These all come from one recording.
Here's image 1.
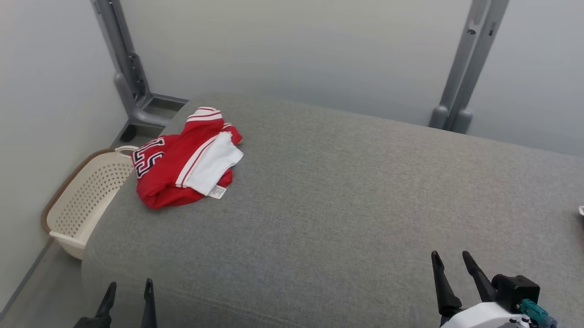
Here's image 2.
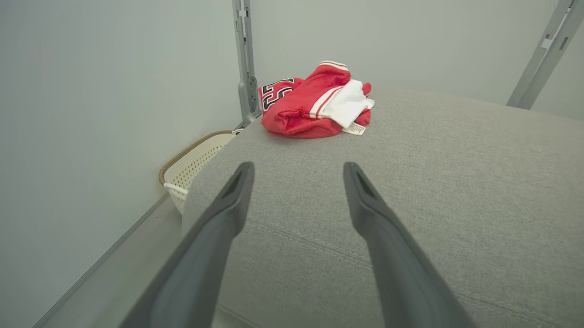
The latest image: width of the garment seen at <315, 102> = 7.7 inches
